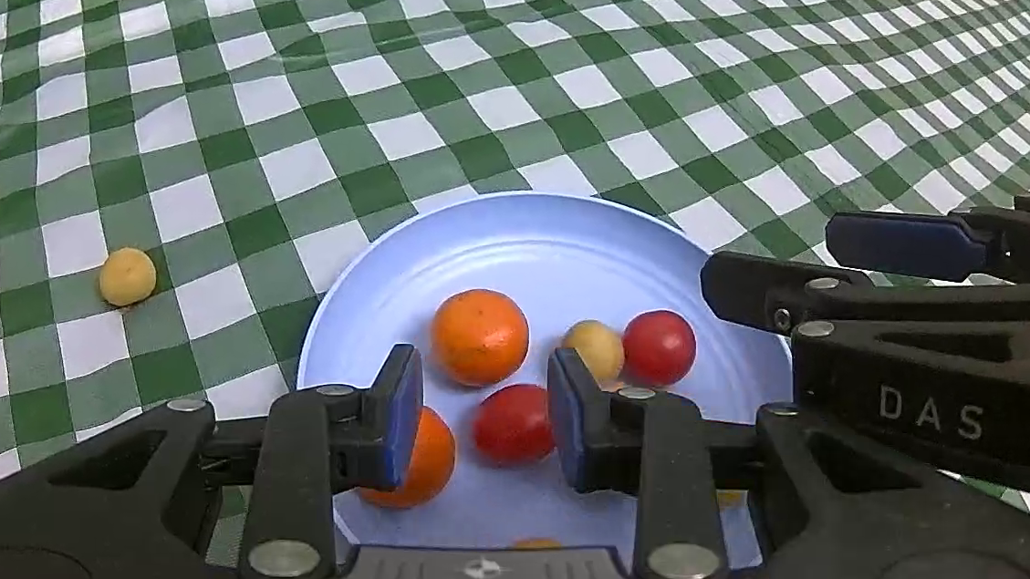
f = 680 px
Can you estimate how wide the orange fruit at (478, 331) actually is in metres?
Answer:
0.038
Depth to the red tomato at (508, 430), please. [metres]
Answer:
0.237
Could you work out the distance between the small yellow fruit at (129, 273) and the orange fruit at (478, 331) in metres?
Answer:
0.159
